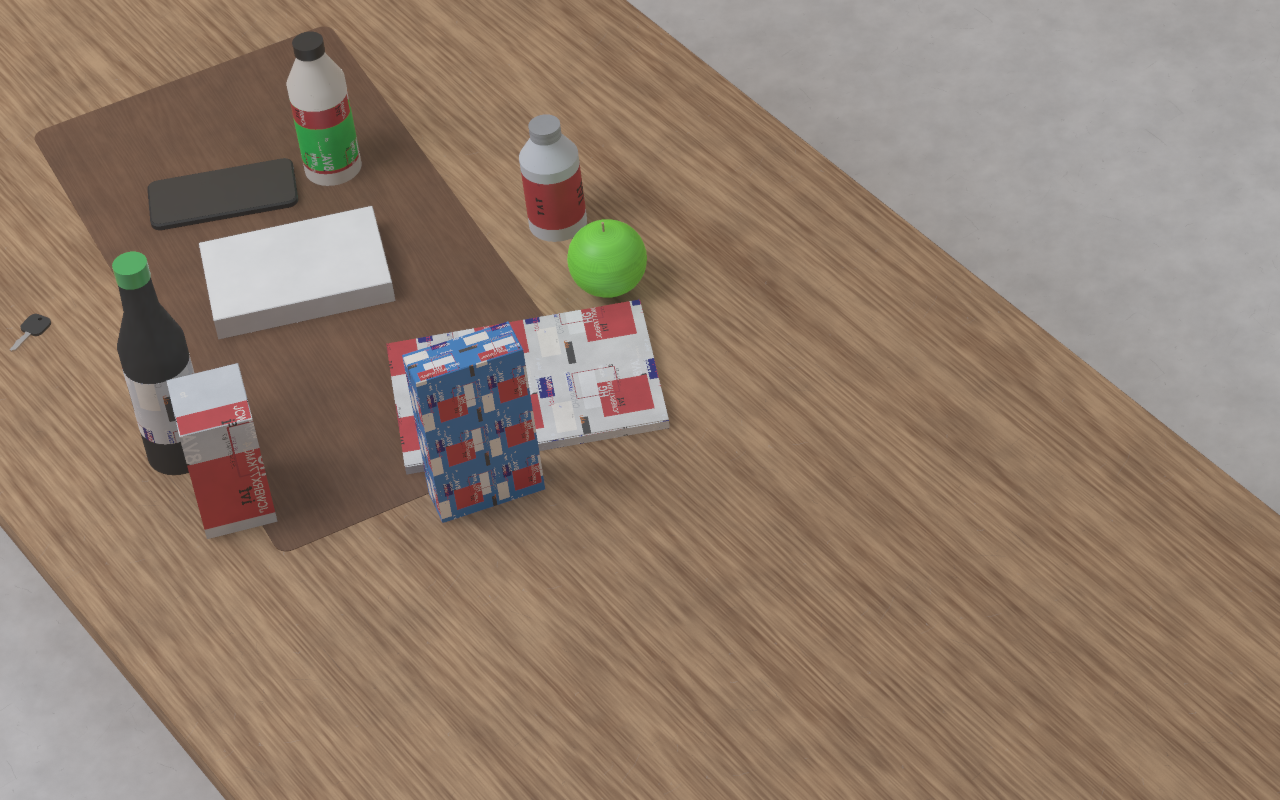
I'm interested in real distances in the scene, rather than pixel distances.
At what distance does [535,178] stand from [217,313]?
0.32 metres

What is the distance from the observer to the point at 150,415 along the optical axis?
9.328 ft

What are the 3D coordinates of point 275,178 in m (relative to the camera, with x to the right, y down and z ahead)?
(-0.360, -0.219, 3.166)

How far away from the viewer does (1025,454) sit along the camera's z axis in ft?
9.25

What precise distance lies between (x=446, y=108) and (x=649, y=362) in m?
0.45

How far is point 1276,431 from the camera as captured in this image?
3787 millimetres

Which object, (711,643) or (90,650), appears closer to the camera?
(711,643)

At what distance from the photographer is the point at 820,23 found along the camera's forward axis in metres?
4.42

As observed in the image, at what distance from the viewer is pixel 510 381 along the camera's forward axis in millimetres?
2739

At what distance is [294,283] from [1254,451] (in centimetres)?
129.4

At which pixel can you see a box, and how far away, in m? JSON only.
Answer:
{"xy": [474, 421], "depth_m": 2.755}

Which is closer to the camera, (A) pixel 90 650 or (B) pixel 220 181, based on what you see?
(B) pixel 220 181

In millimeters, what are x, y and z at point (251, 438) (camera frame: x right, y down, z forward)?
(-335, 33, 2765)

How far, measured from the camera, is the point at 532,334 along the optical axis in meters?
2.97

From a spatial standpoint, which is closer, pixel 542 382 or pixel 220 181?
pixel 542 382

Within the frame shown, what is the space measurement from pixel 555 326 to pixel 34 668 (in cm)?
102.1

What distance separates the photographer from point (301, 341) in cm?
300.6

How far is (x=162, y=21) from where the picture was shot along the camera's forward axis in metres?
3.38
